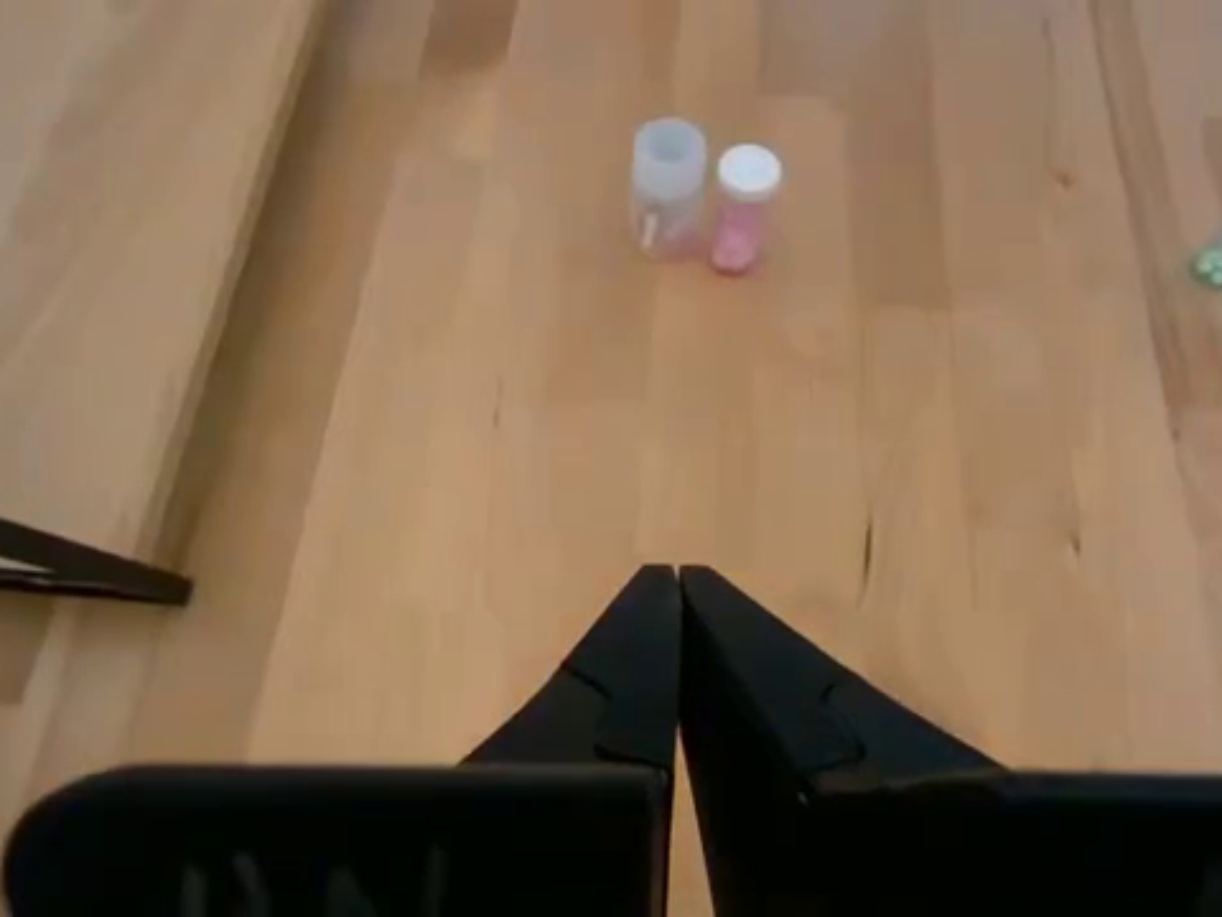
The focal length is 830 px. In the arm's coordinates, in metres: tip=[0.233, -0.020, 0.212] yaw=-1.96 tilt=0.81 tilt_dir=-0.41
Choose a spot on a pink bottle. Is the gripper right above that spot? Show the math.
Pink bottle: pixel (744, 210)
Going straight down, the gripper lands at: (620, 781)
Error right in the picture ≈ 0.054 m
Error up in the picture ≈ 0.224 m
Picture right, in the arm's axes = (cos(yaw), sin(yaw)) = (cos(-1.96), sin(-1.96)) = (-0.379, -0.925)
Picture up, in the arm's axes = (-sin(yaw), cos(yaw)) = (0.925, -0.379)
Move = error right · picture right + error up · picture up = 0.054 · (-0.379, -0.925) + 0.224 · (0.925, -0.379) = (0.187, -0.135) m
Goal = tip + move = (0.233, -0.020) + (0.187, -0.135) = (0.420, -0.155) m
Length of the move = √(0.187² + (-0.135)²) = 0.231 m
Lined up (within 0.02 m)? 0.231 ≥ 0.02, so no
